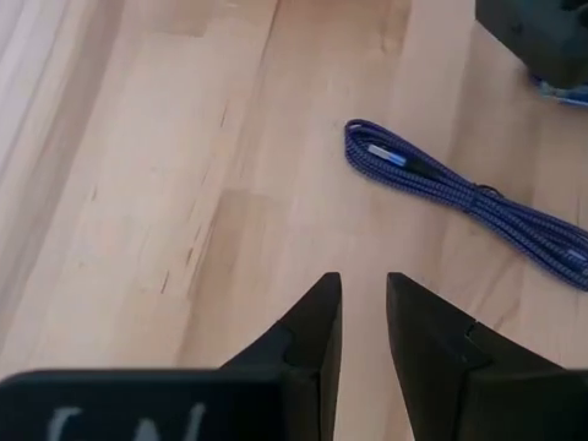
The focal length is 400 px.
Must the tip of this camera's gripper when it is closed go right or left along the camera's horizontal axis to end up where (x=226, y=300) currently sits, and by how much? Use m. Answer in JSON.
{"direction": "left", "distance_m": 0.060}

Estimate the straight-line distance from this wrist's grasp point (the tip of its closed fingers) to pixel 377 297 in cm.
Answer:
12.2

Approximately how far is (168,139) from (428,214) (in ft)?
0.578

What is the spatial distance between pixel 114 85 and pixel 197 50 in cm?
6.4

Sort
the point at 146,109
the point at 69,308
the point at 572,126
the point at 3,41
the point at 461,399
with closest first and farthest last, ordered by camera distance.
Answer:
1. the point at 461,399
2. the point at 572,126
3. the point at 69,308
4. the point at 146,109
5. the point at 3,41

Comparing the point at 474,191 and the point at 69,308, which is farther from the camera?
the point at 69,308

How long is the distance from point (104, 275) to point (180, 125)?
0.108m

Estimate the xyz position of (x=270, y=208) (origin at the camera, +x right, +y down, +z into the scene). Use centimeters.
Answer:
(-1.4, -0.7, 24.8)

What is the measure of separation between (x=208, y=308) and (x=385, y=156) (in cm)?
13.8

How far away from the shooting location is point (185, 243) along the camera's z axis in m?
0.255

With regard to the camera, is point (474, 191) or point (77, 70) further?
point (77, 70)

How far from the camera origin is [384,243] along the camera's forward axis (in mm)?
230

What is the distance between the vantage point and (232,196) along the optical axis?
25.5cm

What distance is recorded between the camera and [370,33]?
0.261 metres

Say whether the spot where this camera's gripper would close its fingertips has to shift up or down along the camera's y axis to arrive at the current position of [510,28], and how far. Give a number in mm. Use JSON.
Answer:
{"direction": "up", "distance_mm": 91}

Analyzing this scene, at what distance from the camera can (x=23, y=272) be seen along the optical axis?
0.894 ft

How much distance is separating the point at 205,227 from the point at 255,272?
0.144ft

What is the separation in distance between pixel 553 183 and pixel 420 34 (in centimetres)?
12.6

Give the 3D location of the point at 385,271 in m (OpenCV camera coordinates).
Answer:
(0.053, 0.030, 0.226)

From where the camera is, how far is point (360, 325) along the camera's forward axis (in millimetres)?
222

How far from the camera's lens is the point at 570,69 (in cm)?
12.7

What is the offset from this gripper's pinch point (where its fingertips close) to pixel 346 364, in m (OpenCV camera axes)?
(0.009, 0.061, 0.112)

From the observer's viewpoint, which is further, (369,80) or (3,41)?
(3,41)

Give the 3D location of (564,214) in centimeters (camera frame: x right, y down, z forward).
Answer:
(15.4, -0.3, 21.2)

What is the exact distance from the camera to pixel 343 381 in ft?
0.715

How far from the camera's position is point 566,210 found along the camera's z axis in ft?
0.697

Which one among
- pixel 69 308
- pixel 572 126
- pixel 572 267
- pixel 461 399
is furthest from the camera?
pixel 69 308
